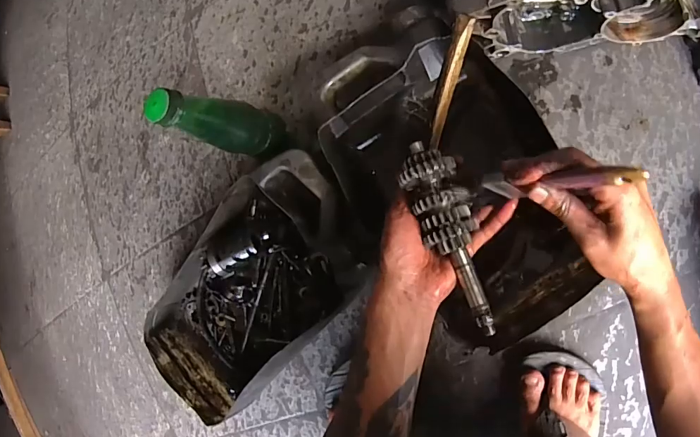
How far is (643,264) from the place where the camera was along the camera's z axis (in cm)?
24.6

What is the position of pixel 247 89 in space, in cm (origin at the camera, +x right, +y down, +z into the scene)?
(-14.1, -17.2, 55.3)

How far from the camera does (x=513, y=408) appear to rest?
1.507ft

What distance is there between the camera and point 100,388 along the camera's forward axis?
65.7 cm

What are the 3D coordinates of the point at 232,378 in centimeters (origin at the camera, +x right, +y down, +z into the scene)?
(-16.5, 20.4, 53.8)

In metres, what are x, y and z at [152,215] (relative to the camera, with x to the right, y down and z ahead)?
(-0.297, -0.013, 0.603)

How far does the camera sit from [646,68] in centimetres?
40.5

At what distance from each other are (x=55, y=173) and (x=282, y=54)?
50.3 cm

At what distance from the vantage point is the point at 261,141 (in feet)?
1.54

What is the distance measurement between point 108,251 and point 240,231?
0.31 meters

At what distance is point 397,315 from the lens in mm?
340

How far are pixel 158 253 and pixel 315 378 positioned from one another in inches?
11.52

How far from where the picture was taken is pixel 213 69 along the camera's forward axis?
22.44 inches

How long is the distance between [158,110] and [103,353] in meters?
0.53

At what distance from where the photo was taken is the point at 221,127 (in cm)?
42.5

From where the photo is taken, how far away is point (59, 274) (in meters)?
0.68
